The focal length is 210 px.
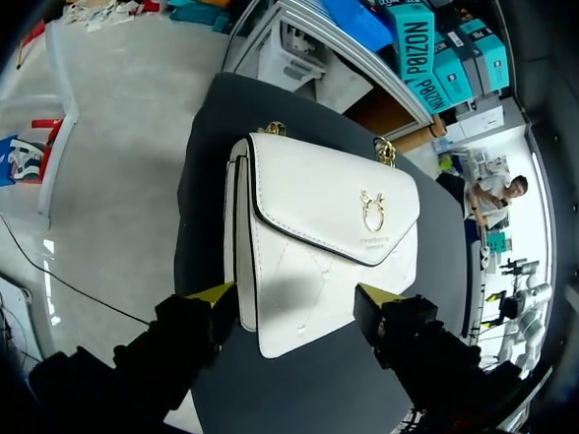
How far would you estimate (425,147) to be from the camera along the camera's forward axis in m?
3.251

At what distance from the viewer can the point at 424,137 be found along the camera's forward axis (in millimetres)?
970

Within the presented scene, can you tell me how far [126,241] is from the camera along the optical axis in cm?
61.1

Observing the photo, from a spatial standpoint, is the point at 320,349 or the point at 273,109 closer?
the point at 320,349

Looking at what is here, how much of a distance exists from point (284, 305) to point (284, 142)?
0.303 feet

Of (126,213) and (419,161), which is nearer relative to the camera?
(126,213)

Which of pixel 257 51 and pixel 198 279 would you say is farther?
pixel 257 51

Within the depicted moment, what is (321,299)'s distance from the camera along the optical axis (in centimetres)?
12.2

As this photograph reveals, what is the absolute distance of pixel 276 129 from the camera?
0.437ft

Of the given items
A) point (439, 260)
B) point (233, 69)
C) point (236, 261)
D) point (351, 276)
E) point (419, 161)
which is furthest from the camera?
point (419, 161)

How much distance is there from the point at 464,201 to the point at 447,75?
1299 mm

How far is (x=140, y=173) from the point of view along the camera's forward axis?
66.7 cm

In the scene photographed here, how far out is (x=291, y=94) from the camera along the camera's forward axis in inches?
9.15

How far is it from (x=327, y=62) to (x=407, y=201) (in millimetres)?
1199

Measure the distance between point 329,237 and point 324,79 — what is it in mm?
1331

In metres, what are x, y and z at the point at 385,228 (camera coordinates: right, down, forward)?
(0.078, 0.010, 0.157)

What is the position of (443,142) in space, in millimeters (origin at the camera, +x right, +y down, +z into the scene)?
(3392, -1645, 3460)

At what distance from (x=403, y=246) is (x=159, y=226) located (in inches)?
31.55

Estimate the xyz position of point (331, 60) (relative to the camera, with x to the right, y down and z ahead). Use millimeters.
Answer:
(237, -914, 949)

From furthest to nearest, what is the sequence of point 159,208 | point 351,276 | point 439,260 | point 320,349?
point 159,208 > point 439,260 > point 320,349 > point 351,276

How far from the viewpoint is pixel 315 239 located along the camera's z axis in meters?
0.118

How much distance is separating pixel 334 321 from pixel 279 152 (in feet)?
0.377

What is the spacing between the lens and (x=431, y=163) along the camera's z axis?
3248 mm
